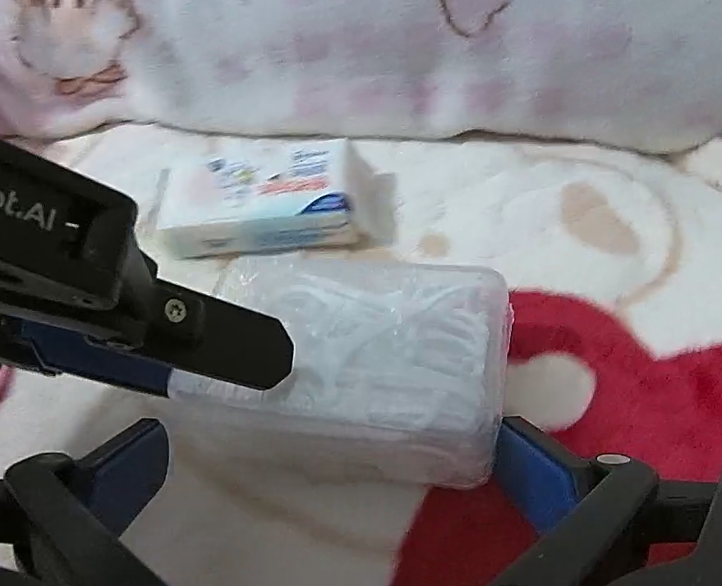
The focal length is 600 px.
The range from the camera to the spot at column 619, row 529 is 74mm.
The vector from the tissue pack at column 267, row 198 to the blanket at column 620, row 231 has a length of 138mm.
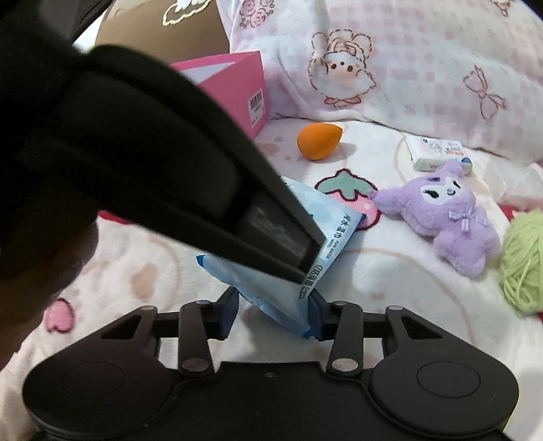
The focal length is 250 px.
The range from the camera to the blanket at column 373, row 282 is 166mm.
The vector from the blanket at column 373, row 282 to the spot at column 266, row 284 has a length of 86mm.
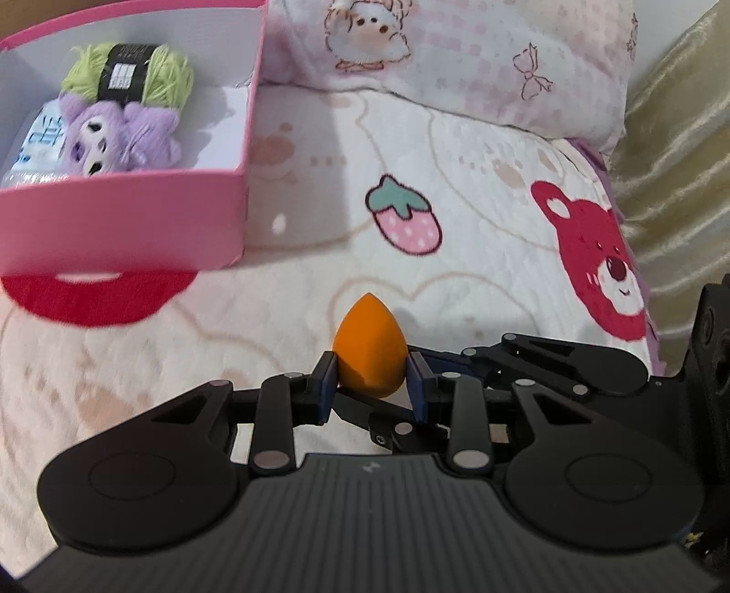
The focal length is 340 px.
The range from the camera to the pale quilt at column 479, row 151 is 357mm.
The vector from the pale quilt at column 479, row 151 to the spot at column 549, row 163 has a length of 129mm.
